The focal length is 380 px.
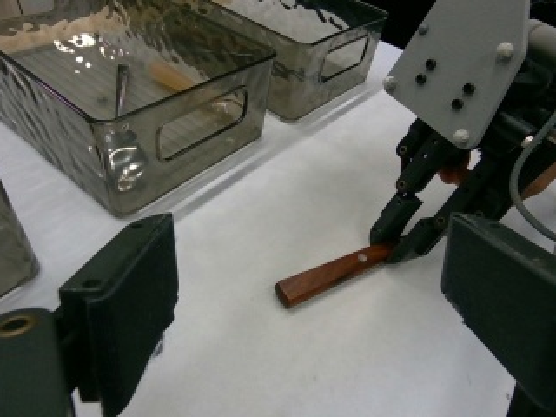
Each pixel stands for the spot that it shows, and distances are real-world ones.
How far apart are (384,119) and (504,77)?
249 millimetres

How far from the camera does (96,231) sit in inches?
9.51

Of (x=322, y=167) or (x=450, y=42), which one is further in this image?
(x=322, y=167)

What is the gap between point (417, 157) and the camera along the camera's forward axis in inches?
9.15

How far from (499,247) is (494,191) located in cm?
14.1

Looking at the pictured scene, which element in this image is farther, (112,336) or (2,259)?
(2,259)

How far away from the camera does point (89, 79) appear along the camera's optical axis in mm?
362

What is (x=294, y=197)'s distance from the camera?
0.290 meters

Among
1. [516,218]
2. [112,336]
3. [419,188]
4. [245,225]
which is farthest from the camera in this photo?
[516,218]

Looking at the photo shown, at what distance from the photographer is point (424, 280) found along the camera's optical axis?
25.1cm

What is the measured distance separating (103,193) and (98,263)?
18.6 cm

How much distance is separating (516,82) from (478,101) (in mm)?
18

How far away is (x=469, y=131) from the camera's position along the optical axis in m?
0.166

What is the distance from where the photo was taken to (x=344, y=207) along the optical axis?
0.955 ft

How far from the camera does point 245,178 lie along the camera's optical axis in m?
0.298

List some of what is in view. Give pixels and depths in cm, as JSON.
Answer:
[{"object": "utensil", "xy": [330, 277], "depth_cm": 23.1}]

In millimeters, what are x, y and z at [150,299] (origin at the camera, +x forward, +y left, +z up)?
(82, 28, -20)

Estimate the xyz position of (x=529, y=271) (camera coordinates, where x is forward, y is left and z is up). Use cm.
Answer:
(7.1, -4.8, -1.2)
